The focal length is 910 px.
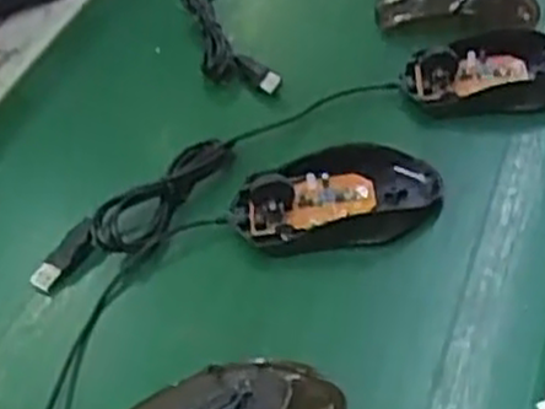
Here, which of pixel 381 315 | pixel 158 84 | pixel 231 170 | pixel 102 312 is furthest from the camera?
pixel 158 84

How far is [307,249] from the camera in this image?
1.616 feet

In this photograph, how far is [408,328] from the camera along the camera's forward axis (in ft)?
1.443

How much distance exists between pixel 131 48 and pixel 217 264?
247 millimetres

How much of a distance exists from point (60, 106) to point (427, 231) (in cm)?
32.8

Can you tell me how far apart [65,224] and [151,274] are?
0.203m

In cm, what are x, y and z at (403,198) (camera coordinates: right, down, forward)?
(7.3, -0.4, 50.7)

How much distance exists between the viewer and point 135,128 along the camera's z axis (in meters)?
0.684

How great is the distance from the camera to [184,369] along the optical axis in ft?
1.498

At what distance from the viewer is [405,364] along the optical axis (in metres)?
0.428

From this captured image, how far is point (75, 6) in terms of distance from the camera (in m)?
0.725

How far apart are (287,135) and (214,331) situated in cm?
14.9

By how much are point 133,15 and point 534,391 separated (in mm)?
439

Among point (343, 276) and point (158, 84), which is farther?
point (158, 84)

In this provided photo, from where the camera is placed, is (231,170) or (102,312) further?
(231,170)

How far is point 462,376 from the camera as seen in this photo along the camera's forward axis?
0.415 meters

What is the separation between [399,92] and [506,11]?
10.2 centimetres

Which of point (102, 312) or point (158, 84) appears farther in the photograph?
point (158, 84)

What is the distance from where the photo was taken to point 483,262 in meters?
0.467

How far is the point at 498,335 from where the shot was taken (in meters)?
0.430

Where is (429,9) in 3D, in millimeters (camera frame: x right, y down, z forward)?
(106, -132, 615)

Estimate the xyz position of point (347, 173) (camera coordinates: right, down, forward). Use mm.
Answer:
(43, -17, 515)

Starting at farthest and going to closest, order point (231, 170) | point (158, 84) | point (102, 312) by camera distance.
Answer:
1. point (158, 84)
2. point (231, 170)
3. point (102, 312)
